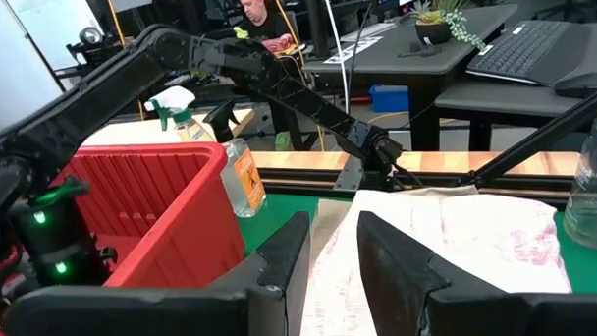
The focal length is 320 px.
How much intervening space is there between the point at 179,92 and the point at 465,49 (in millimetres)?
674

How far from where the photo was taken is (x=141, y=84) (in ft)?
1.08

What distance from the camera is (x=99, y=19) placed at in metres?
2.96

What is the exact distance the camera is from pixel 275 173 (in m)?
0.74

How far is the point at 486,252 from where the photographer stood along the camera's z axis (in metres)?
0.31

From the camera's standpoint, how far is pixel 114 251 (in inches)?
17.16

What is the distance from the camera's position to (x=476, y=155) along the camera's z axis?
64.4cm

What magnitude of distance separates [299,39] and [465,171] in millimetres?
1860

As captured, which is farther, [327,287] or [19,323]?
[327,287]

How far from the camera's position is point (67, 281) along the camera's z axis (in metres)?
0.34

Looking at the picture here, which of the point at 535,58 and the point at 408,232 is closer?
the point at 408,232

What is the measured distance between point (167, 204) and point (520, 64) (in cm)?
81.6

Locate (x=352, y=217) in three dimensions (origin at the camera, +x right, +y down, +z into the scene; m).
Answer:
(0.062, 0.058, 0.369)

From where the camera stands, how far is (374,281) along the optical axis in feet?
0.30

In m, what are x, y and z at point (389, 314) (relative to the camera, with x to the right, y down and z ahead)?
(0.024, 0.038, 0.082)

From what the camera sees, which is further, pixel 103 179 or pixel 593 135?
pixel 103 179

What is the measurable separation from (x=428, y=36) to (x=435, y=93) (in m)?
0.17

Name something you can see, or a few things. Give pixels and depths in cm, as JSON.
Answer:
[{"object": "mottled pink cloth", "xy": [474, 237], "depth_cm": 32.8}]
